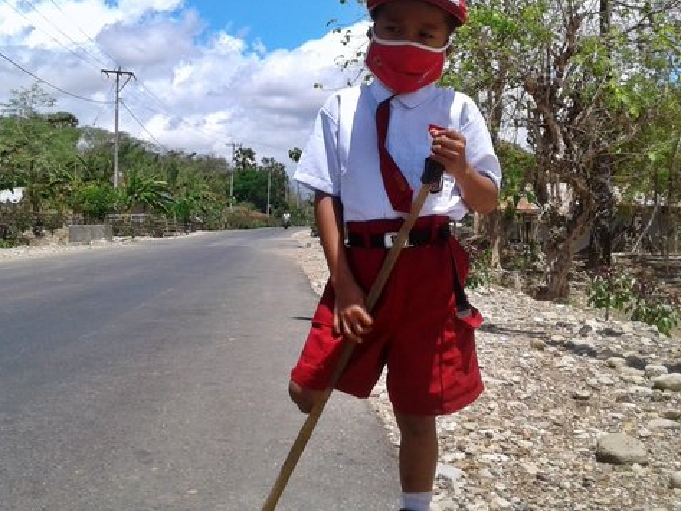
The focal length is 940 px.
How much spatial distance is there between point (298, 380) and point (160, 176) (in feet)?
197

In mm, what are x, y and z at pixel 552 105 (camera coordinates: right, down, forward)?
(2176, -1539, 9705)

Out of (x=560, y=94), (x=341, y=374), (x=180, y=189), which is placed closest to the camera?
(x=341, y=374)

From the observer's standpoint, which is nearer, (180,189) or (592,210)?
(592,210)

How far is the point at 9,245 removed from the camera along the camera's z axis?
32566mm

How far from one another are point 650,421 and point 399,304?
2652 millimetres

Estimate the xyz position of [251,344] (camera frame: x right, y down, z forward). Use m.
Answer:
(-0.77, 0.77, 8.04)

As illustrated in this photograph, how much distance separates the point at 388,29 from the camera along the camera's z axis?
2.94m

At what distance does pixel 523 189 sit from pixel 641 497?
7.64 metres

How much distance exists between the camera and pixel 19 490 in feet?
12.2

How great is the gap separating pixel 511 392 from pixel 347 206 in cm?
320

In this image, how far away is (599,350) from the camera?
7.59 metres

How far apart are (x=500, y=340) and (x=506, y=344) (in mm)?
254

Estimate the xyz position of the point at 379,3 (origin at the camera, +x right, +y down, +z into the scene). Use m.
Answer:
(0.12, -0.78, 2.92)

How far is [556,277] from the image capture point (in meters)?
11.6

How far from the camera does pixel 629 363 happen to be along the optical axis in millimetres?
6897

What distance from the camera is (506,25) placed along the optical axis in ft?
29.0

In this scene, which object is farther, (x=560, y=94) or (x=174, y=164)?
(x=174, y=164)

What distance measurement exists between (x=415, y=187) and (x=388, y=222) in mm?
137

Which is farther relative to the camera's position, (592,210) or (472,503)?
(592,210)

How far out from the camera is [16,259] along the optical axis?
78.2ft

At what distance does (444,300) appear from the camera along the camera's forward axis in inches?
116

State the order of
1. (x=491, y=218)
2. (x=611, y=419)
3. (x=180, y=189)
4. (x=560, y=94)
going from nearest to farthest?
(x=611, y=419) → (x=560, y=94) → (x=491, y=218) → (x=180, y=189)
